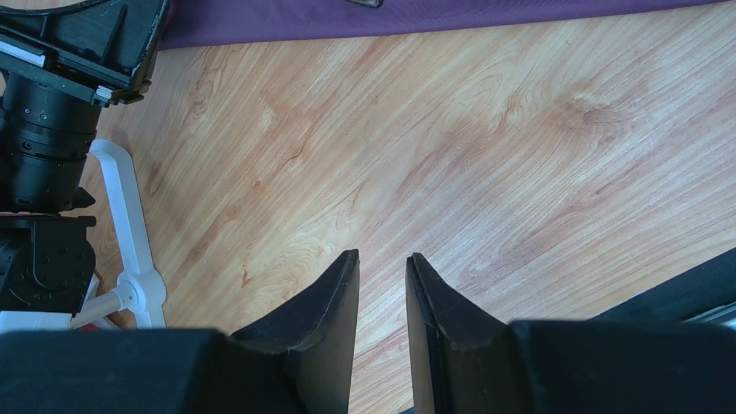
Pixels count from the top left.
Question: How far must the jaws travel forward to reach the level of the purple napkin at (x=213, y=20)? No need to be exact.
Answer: 271 millimeters

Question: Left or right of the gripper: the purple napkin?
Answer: left

